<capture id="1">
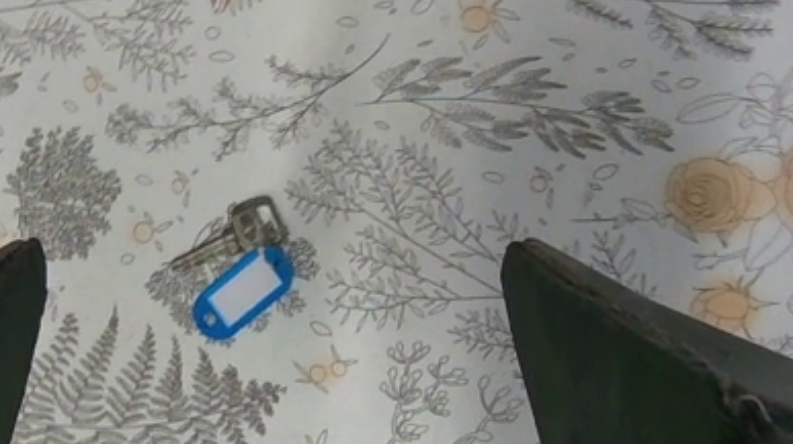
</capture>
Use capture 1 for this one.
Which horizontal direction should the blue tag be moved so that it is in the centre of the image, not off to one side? right
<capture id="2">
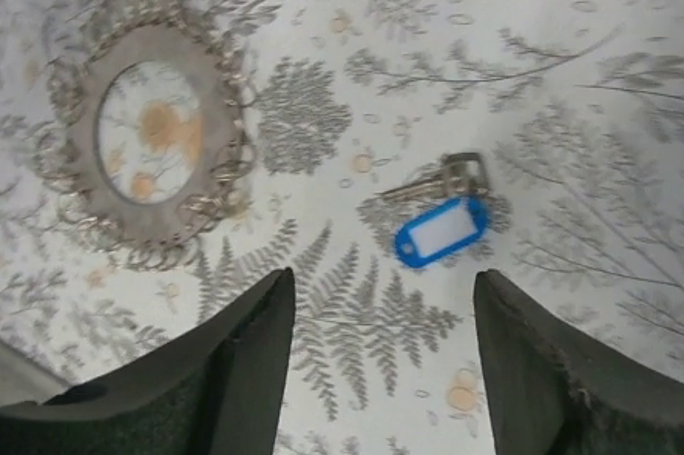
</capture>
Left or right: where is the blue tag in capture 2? right
